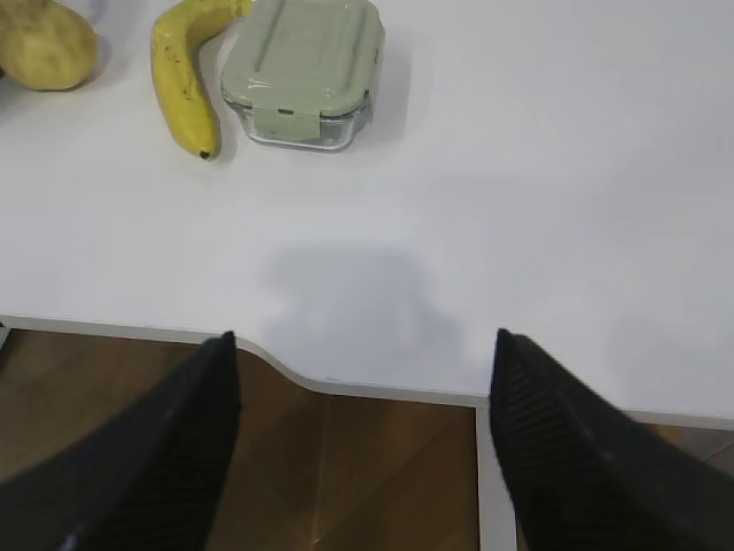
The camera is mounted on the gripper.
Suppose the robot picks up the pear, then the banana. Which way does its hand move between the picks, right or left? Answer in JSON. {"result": "right"}
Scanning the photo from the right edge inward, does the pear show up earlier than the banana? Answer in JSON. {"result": "no"}
